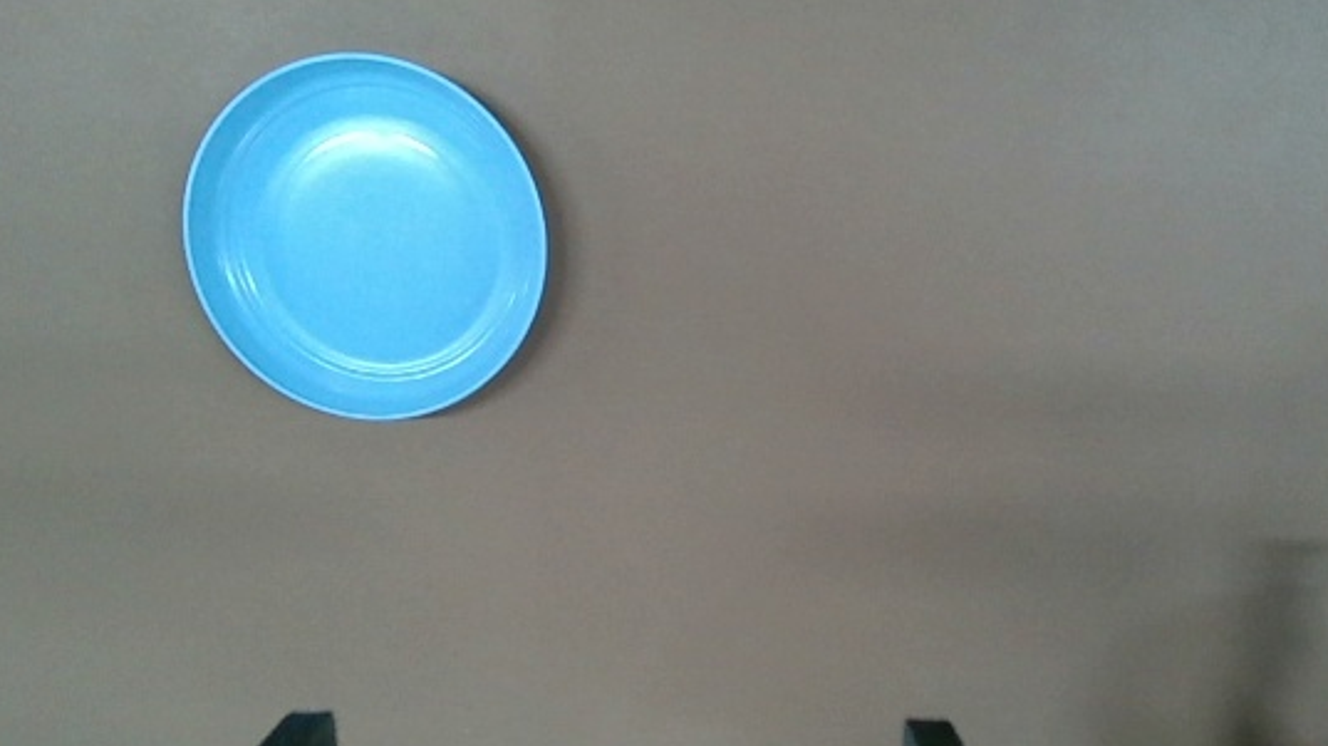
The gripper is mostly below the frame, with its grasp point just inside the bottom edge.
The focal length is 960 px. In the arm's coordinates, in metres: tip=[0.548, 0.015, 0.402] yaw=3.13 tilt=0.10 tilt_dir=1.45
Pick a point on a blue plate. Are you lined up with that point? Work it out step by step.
Blue plate: at (365, 214)
Where the gripper would land: (674, 349)
Offset right in the picture ≈ -0.171 m
Offset up in the picture ≈ 0.079 m
Picture right, in the arm's axes = (cos(yaw), sin(yaw)) = (cos(3.13), sin(3.13)) = (-1.000, 0.012)
Picture up, in the arm's axes = (-sin(yaw), cos(yaw)) = (-0.012, -1.000)
Move = offset right × picture right + offset up × picture up = -0.171 × (-1.000, 0.012) + 0.079 × (-0.012, -1.000) = (0.170, -0.081) m
New position = tip + move = (0.548, 0.015) + (0.170, -0.081) = (0.718, -0.066) m
Distance to move = √(0.170² + (-0.081)²) = 0.188 m
Lined up (within 0.02 m)? 0.188 ≥ 0.02, so no
